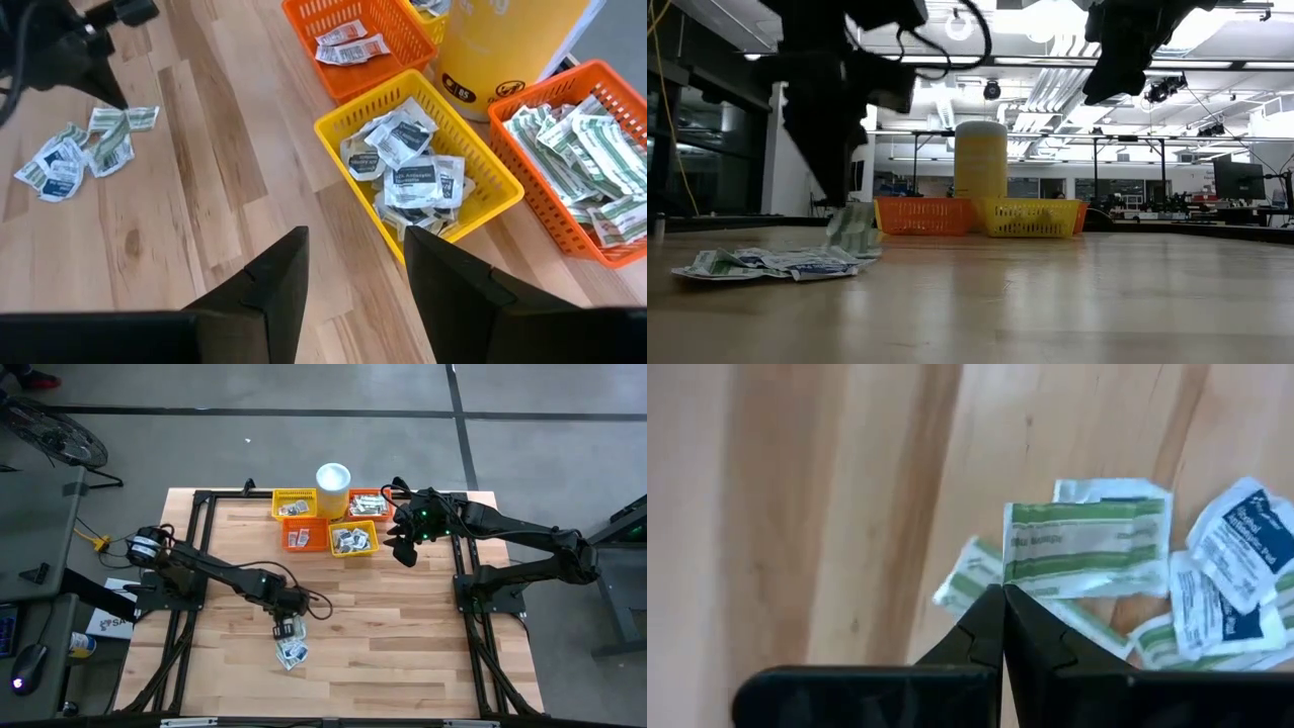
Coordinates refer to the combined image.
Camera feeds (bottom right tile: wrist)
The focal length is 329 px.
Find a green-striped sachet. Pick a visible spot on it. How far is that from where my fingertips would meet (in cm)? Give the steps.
Where the fingertips would meet: at (1003, 606), depth ≈ 11.0 cm
Green-striped sachet: at (1082, 550), depth ≈ 14.0 cm
Ahead = object depth − fingertip depth = 14.0 − 11.0 = 3.0 cm
Right of the fingertips ≈ 3.7 cm
Down from the fingertips ≈ -1.8 cm
Straight-line distance = √(ahead² + right² + down²) = √(3.0² + 3.7² + (-1.8)²) = 5.1 cm
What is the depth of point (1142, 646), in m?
0.149
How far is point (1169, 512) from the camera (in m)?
0.142
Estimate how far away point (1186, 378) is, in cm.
13.5
